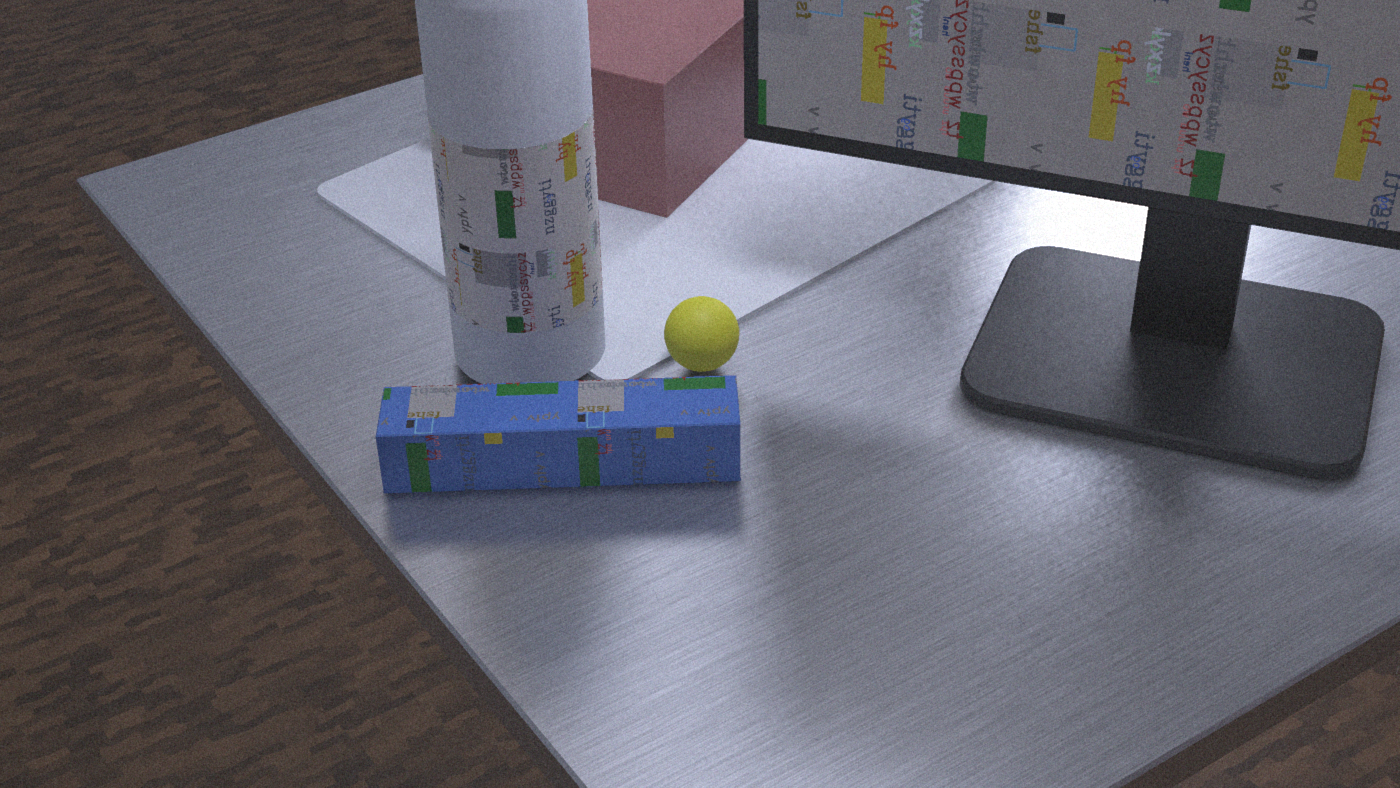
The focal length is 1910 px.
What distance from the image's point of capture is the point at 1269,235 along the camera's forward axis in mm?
1203

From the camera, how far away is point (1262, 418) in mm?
1035

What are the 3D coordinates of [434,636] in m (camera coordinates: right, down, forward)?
(-0.133, 0.121, 0.953)

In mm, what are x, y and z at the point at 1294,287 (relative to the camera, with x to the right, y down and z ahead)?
(360, -64, 1155)

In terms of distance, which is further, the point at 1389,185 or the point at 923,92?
the point at 923,92

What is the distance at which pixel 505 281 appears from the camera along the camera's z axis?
3.388 ft

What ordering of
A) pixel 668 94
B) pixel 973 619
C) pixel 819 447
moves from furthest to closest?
1. pixel 668 94
2. pixel 819 447
3. pixel 973 619

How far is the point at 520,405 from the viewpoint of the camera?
3.297 ft

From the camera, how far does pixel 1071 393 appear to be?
105.5 cm

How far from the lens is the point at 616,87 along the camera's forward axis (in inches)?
46.69

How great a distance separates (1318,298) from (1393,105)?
0.190m

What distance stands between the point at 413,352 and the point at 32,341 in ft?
4.973

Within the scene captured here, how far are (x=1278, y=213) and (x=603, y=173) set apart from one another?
0.429m

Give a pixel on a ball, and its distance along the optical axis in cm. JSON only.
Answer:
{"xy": [701, 333], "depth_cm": 106.0}

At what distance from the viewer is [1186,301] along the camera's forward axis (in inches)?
42.43

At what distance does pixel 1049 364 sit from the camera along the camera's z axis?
1.078m

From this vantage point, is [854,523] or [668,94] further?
[668,94]

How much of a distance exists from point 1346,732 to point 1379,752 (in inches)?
1.44
